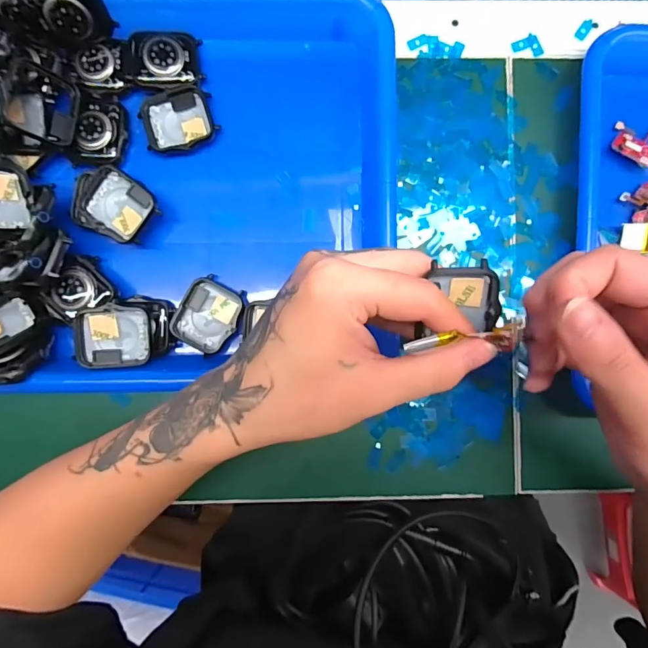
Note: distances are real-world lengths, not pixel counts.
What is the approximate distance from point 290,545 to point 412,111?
0.38 m

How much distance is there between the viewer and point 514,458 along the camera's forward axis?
28.6 centimetres

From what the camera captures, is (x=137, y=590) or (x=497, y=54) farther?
(x=137, y=590)

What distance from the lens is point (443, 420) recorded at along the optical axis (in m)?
0.29

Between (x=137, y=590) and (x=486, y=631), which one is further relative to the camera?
(x=137, y=590)

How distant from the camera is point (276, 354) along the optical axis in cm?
17.6

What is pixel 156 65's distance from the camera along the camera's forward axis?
0.27 meters

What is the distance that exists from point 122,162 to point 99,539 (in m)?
0.23

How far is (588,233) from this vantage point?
25.8 centimetres

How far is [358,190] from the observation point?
0.28m

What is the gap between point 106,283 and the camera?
0.895ft

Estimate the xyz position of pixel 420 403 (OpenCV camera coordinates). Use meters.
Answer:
(0.066, 0.054, 0.287)

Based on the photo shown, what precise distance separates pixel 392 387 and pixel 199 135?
0.22m

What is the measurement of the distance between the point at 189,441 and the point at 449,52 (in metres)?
0.30

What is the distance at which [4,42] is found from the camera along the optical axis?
0.25 m

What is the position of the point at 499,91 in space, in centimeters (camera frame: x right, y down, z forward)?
(12.2, -16.1, 28.5)

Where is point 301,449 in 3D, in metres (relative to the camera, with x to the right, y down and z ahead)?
(-0.014, 0.084, 0.286)

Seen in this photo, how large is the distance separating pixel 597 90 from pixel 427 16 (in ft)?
0.41

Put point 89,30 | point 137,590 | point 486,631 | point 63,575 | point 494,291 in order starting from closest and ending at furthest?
point 494,291, point 63,575, point 89,30, point 486,631, point 137,590

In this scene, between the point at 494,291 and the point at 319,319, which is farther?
the point at 494,291

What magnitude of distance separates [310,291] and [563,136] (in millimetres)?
239

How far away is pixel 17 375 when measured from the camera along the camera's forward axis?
25.7 centimetres

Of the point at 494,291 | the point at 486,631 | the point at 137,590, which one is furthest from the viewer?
the point at 137,590
